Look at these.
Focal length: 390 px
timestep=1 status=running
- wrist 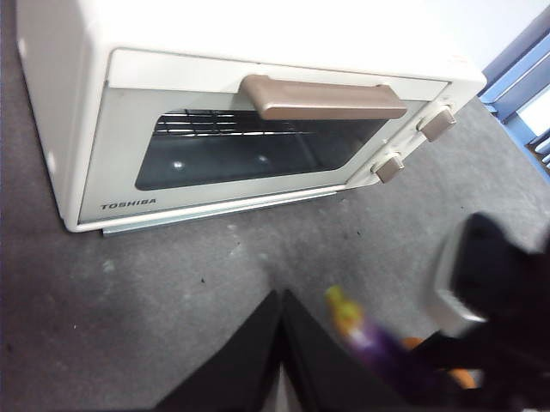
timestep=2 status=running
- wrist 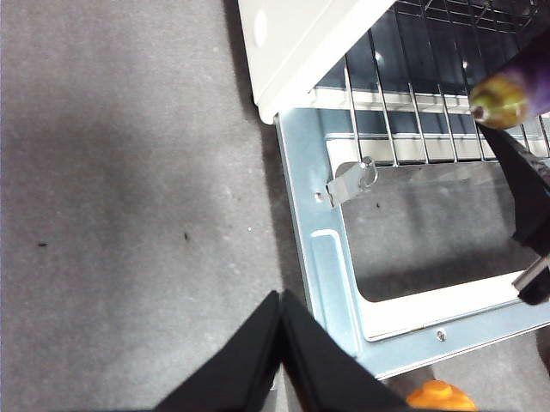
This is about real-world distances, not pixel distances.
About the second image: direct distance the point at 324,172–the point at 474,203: 180 mm
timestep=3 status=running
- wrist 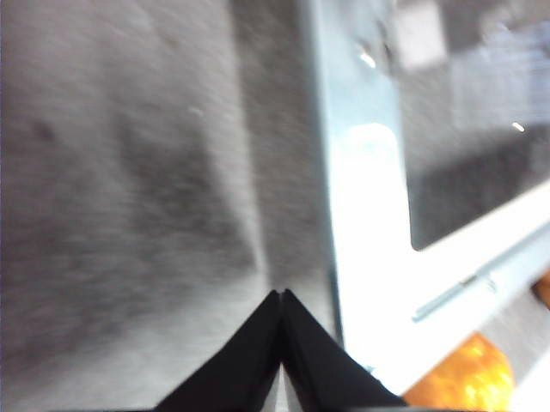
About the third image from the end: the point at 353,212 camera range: 511 mm
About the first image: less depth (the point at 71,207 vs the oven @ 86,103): the oven @ 86,103
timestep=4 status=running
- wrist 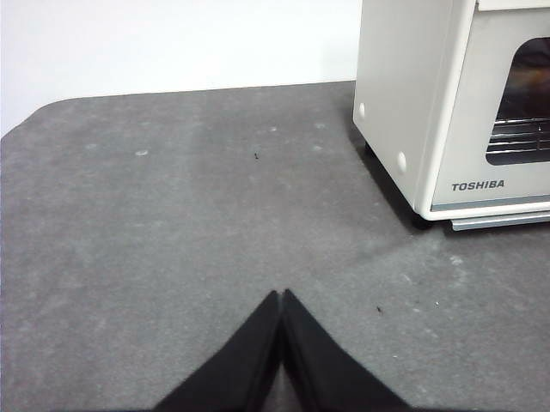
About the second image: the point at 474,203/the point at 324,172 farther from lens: the point at 474,203
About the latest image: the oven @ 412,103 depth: 301 mm
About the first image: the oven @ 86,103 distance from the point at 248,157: 250 mm
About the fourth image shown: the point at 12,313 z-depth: 275 mm
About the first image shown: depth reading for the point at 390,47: 310 mm
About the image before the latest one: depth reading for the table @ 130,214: 112 mm
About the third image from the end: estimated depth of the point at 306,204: 228 mm
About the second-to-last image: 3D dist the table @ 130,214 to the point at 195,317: 40 mm
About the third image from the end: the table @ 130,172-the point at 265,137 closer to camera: the table @ 130,172
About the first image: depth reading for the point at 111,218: 311 mm
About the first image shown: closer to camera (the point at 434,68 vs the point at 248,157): the point at 434,68
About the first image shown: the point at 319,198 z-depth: 493 mm
